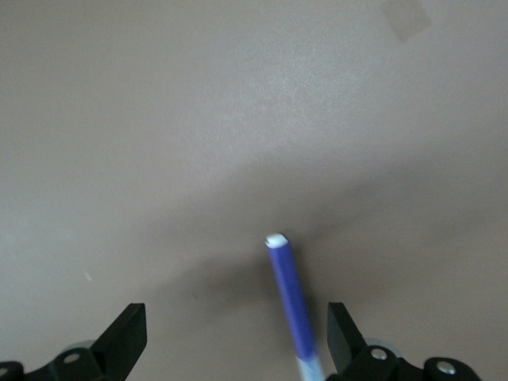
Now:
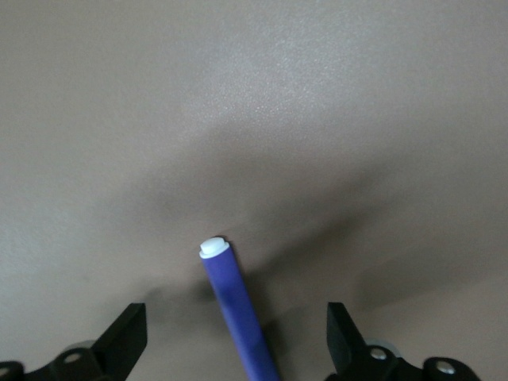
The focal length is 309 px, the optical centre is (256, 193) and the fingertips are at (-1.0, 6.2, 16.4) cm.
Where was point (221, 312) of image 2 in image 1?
[278, 289]
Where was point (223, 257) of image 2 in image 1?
[282, 248]
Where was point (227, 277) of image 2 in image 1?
[284, 262]
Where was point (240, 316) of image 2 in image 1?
[291, 291]
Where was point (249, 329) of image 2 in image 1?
[297, 302]
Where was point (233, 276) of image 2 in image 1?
[288, 262]
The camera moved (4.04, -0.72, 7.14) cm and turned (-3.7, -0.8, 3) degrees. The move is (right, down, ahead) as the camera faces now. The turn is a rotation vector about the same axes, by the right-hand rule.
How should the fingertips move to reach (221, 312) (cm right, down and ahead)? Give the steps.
Match in image 1: (278, 289)
Lens distortion: small
Without the rotation = (278, 289) rotated by (3.7, 0.8, -3) degrees = (286, 266)
Disparity in x = 286 - 221 = 65 px
Pixels from centre = 286 - 256 = 30 px
Depth = (focal length × move right - pixels from centre × move ahead) / disparity = (309 × 4.04 - 30 × 7.14) / 65 = (1248.36 - 214.2) / 65 = 1034.16 / 65 = 15.9 cm
Right of the camera = (x - centre x) × depth / focal length = (221 - 256) × 15.9 / 309 = -1.8 cm
Down from the camera = (y - centre y) × depth / focal length = (312 - 193) × 15.9 / 309 = 6.1 cm
From the fingertips = (right, down, depth) - fingertips = (-1.8, 6.1, 15.9) - (-1.0, 6.2, 16.4) = (-0.8, -0.1, -0.5) cm
Would the fingertips close on that exact spot? yes
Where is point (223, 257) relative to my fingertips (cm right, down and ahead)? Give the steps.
Match in image 1: (282, 248)
Lens distortion: small
Without the rotation = (282, 248) rotated by (3.7, 0.8, -3) degrees = (288, 226)
Disparity in x = 288 - 223 = 65 px
Pixels from centre = 288 - 256 = 32 px
Depth = (focal length × move right - pixels from centre × move ahead) / disparity = (309 × 4.04 - 32 × 7.14) / 65 = (1248.36 - 228.48) / 65 = 1019.88 / 65 = 15.7 cm
Right of the camera = (x - centre x) × depth / focal length = (223 - 256) × 15.7 / 309 = -1.7 cm
Down from the camera = (y - centre y) × depth / focal length = (257 - 193) × 15.7 / 309 = 3.3 cm
From the fingertips = (right, down, depth) - fingertips = (-1.7, 3.3, 15.7) - (-1.0, 6.2, 16.4) = (-0.7, -2.9, -0.7) cm
Would the fingertips close on that exact spot? no
